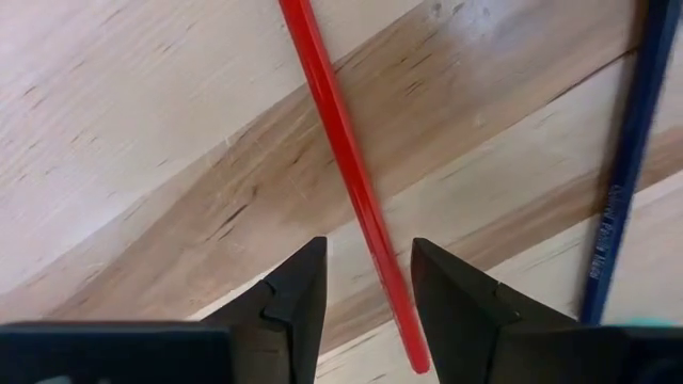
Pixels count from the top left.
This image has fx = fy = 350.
by how far is the thin red pencil @ (392, 282) above or below the gripper axis in the wrist cam image Answer: In the gripper frame, the vertical correction needed to align with the thin red pencil @ (392, 282) is 1.5 cm down.
by how far is the dark blue pencil @ (620, 180) above or below the gripper axis in the wrist cam image Answer: In the gripper frame, the vertical correction needed to align with the dark blue pencil @ (620, 180) is 2.3 cm up.
Work out how far left or right the thin red pencil @ (392, 282) is from the claw. Answer: The left/right gap between the gripper fingers and the thin red pencil @ (392, 282) measures 0.7 cm right.
What distance along the pointing axis separates the jaws from the thin red pencil @ (392, 282)? Answer: Counting only the direction the gripper points, the thin red pencil @ (392, 282) is ahead of the jaw tips by 0.8 cm.
